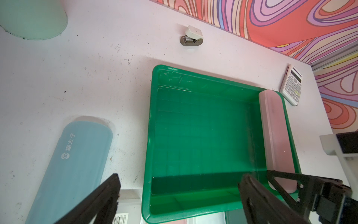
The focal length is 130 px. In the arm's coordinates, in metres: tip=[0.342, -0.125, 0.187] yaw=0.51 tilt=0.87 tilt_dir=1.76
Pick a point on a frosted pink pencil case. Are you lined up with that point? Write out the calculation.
Frosted pink pencil case: at (275, 135)
Spot straight below the gripper: (149, 166)
Gap right in the picture ≈ 0.273 m
Gap up in the picture ≈ 0.060 m
Picture right, in the arm's axes = (cos(yaw), sin(yaw)) = (cos(0.51), sin(0.51)) = (0.873, 0.488)
Picture up, in the arm's axes = (-sin(yaw), cos(yaw)) = (-0.488, 0.873)
Move = gap right × picture right + gap up × picture up = 0.273 × (0.873, 0.488) + 0.060 × (-0.488, 0.873) = (0.209, 0.186) m
Target = tip + move = (0.342, -0.125) + (0.209, 0.186) = (0.551, 0.061) m
Distance to move = √(0.209² + 0.186²) = 0.280 m
Lined up (within 0.02 m)? 0.280 ≥ 0.02, so no
